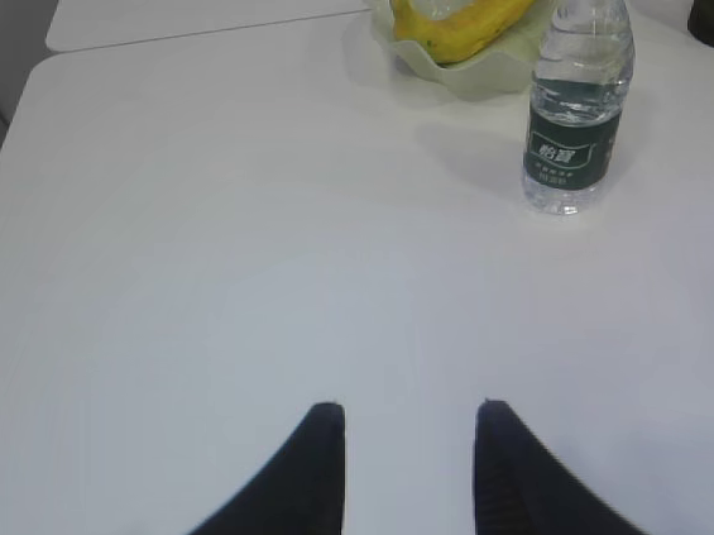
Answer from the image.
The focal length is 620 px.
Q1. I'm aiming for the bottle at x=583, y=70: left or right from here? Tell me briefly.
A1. The bottle at x=583, y=70 is positioned to the gripper's right.

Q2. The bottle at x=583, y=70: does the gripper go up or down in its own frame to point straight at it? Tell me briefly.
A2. It's up in the gripper's frame.

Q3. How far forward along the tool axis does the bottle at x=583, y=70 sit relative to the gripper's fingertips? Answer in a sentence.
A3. In the pointing direction, the distance still to close between the jaws and the bottle at x=583, y=70 is 288 millimeters.

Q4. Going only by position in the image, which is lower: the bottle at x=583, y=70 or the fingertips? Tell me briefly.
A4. In the image, the fingertips appear lower than the bottle at x=583, y=70.

